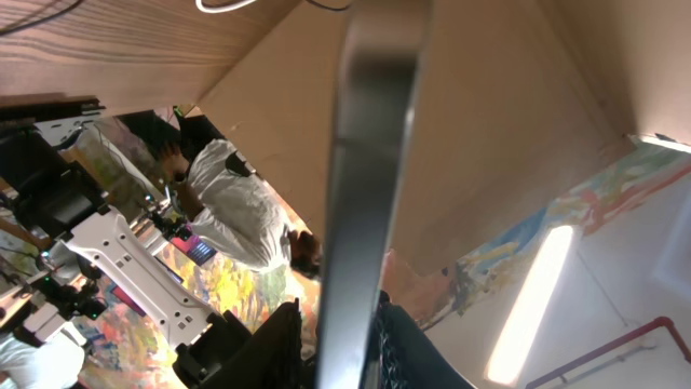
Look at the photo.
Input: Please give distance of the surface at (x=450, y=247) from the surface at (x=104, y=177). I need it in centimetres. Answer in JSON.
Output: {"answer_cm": 195.8}
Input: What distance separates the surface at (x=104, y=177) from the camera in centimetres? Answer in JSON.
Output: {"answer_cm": 197.7}
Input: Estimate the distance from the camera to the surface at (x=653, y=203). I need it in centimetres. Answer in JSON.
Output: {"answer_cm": 218.5}
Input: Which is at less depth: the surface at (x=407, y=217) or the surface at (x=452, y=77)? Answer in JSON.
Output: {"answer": "surface at (x=452, y=77)"}
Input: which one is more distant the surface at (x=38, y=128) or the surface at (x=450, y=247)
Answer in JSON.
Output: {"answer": "surface at (x=450, y=247)"}
